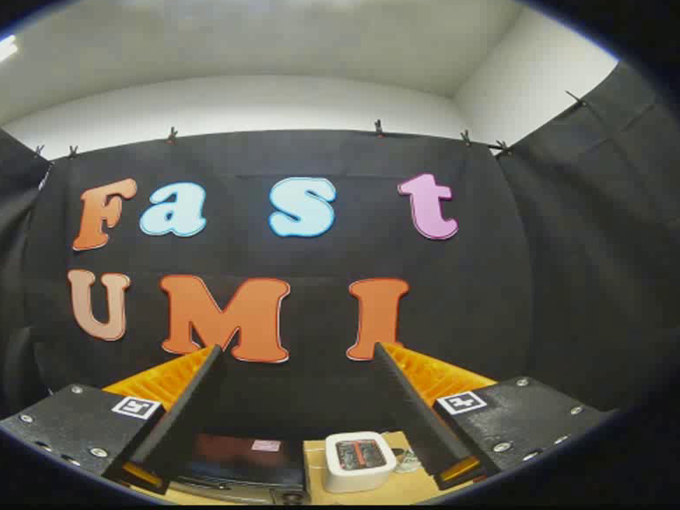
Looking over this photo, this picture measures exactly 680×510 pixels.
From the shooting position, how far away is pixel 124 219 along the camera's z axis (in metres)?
0.704

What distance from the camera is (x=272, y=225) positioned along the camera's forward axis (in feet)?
2.510

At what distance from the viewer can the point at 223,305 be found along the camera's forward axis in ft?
2.293

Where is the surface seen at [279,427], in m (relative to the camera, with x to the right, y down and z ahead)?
(-0.148, 0.562, 0.660)

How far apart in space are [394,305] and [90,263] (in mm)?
951

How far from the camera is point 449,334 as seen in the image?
79.3 centimetres

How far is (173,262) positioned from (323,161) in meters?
0.563

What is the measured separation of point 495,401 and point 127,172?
1052 millimetres

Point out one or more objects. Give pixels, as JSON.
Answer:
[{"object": "small white container", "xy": [358, 461]}, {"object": "wooden table", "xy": [397, 492]}, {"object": "toaster oven", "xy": [242, 463]}]

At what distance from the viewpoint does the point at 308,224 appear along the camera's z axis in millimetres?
782

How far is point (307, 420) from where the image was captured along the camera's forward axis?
0.676m

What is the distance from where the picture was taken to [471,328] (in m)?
0.799

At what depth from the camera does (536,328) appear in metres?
0.799

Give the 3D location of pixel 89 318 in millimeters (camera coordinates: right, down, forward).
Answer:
(-777, 242, 629)

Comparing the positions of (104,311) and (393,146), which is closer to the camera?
(104,311)

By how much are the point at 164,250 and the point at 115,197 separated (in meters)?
0.301
